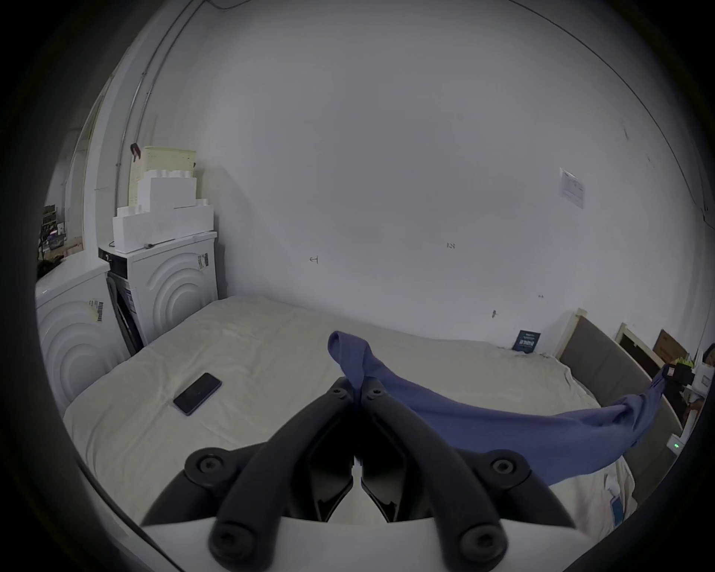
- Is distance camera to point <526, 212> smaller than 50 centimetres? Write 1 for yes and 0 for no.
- 0
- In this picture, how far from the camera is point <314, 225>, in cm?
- 101.1 centimetres
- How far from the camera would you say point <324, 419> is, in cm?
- 7.0 centimetres
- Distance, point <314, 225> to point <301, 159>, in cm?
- 35.6 centimetres
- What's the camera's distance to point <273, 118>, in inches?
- 33.3 inches
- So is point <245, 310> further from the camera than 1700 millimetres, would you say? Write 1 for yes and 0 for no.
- 0
